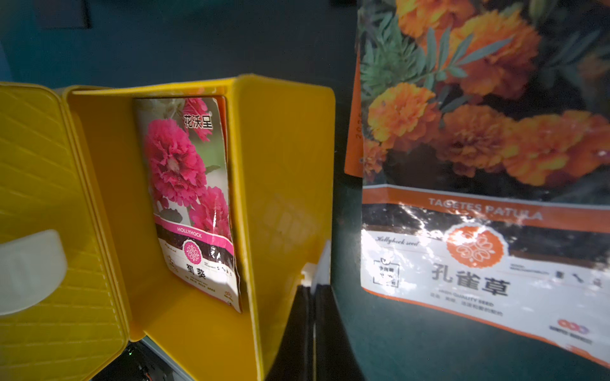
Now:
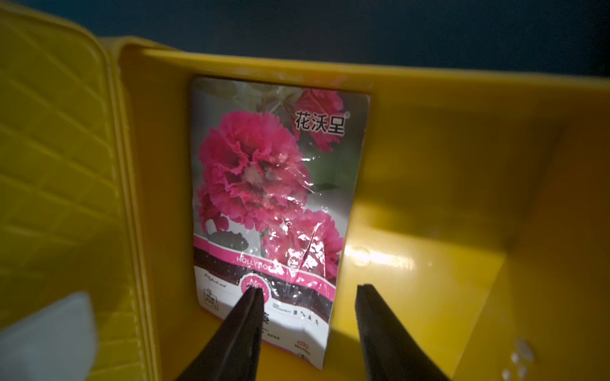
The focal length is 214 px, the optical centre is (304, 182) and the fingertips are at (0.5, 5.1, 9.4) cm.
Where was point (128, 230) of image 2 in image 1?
[86, 200]
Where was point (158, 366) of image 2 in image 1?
[122, 299]
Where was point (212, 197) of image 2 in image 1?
[155, 184]
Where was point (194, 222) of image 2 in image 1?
[152, 204]
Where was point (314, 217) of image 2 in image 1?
[213, 192]
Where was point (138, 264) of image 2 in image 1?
[97, 223]
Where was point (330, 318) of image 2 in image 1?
[237, 270]
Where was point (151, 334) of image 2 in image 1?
[113, 273]
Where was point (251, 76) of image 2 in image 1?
[158, 95]
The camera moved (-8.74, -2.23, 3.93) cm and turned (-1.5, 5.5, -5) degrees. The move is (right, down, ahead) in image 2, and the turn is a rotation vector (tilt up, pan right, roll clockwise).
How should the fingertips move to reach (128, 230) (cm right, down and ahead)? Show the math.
Match in image 1: (86, 200)
Lens distortion: small
Without the rotation = (86, 200) rotated by (1.5, -5.5, 5) degrees = (39, 174)
Disparity in x = 39 − 128 = -89 px
Pixels from centre = 39 − 304 = -265 px
Depth = (focal length × move right − pixels from centre × move ahead) / disparity = (214 × (-8.74) − (-265) × 3.93) / (-89) = (-1870.36 − (-1041.45)) / (-89) = -828.91 / (-89) = 9.3 cm
Right of the camera = (x − centre x) × depth / focal length = (128 − 304) × 9.3 / 214 = -7.6 cm
Down from the camera = (y − centre y) × depth / focal length = (230 − 182) × 9.3 / 214 = 2.1 cm
Offset = (right, down, depth) − fingertips = (-7.6, 2.1, 9.3) − (0.5, 5.1, 9.4) = (-8.1, -3.0, -0.1) cm
Between the fingers? no
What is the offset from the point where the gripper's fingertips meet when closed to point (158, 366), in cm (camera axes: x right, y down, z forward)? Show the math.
Match in image 1: (122, 299)
Lens distortion: small
Without the rotation = (122, 299) rotated by (1.5, -5.5, 5) degrees = (76, 284)
Disparity in x = 76 − 158 = -82 px
Pixels from centre = 76 − 304 = -228 px
Depth = (focal length × move right − pixels from centre × move ahead) / disparity = (214 × (-8.74) − (-228) × 3.93) / (-82) = (-1870.36 − (-896.04)) / (-82) = -974.32 / (-82) = 11.9 cm
Right of the camera ≈ -8.1 cm
Down from the camera ≈ 9.6 cm
Offset = (right, down, depth) − fingertips = (-8.1, 9.6, 11.9) − (0.5, 5.1, 9.4) = (-8.6, 4.5, 2.5) cm
Between the fingers? no
